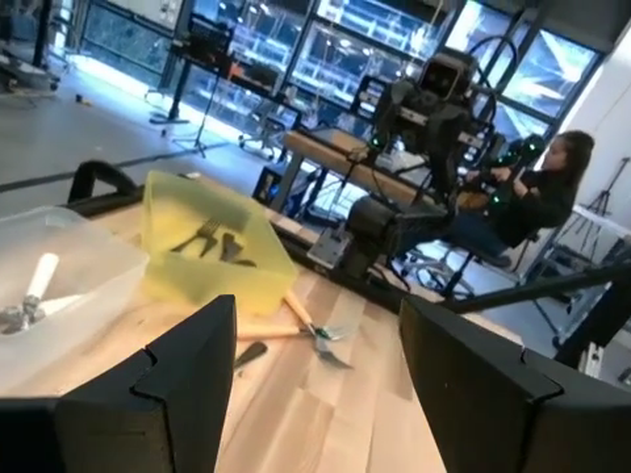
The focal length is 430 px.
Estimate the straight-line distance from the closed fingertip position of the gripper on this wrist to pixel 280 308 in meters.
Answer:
0.473

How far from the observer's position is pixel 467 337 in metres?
0.082

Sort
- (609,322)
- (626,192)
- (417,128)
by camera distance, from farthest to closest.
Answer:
1. (626,192)
2. (609,322)
3. (417,128)

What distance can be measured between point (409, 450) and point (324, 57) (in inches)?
172.62

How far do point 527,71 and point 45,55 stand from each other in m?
4.634

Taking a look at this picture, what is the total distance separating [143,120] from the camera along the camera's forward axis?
13.272 ft

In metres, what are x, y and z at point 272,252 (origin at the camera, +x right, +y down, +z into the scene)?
(-0.062, 0.023, 0.604)

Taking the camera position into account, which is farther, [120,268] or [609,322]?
[609,322]

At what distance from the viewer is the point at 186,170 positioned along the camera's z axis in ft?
10.831

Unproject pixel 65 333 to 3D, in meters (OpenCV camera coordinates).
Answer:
(-0.208, 0.080, 0.334)

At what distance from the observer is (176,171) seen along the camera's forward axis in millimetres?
3197

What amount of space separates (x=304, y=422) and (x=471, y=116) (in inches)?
16.12

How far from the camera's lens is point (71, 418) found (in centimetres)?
3.6

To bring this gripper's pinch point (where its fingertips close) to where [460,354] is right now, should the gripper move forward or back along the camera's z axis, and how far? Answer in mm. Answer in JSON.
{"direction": "back", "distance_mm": 30}

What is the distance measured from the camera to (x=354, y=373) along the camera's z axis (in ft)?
1.691

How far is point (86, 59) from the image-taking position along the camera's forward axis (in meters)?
4.568

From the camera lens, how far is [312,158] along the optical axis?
6.472ft

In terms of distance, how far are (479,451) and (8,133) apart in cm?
327.2

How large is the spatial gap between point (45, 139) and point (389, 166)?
230.4 centimetres

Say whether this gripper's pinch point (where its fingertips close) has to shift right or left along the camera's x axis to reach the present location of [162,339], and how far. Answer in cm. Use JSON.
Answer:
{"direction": "left", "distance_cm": 3.0}

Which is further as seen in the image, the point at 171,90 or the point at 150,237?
the point at 171,90

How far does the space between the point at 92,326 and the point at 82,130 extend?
3.329 metres

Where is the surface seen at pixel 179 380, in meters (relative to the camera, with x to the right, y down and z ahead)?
(-0.021, 0.022, 0.063)

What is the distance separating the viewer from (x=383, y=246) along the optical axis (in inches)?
27.47

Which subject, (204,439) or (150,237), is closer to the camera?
(204,439)

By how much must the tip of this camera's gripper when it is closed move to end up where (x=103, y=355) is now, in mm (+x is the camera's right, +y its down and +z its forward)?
(-193, 87, 258)

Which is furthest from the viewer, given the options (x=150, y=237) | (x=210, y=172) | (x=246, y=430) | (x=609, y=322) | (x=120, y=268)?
(x=210, y=172)
